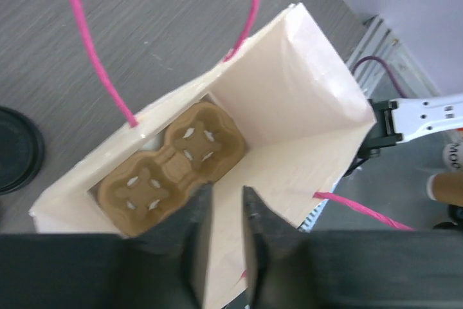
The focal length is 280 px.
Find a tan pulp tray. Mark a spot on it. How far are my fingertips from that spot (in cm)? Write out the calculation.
Where the fingertips would meet: pixel (226, 189), depth ≈ 14.9 cm
Tan pulp tray: pixel (145, 190), depth ≈ 40.6 cm
Ahead = object depth − fingertip depth = 40.6 − 14.9 = 25.7 cm
Right of the fingertips ≈ -12.3 cm
Down from the fingertips ≈ 3.2 cm
Distance = √(ahead² + right² + down²) = √(25.7² + (-12.3)² + 3.2²) = 28.7 cm
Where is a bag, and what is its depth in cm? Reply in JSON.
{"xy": [284, 88], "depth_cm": 26.8}
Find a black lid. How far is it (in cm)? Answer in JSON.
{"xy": [0, 141], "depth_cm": 26.2}
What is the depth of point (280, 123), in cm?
32.4
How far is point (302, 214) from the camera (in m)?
0.188
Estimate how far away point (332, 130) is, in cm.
26.0
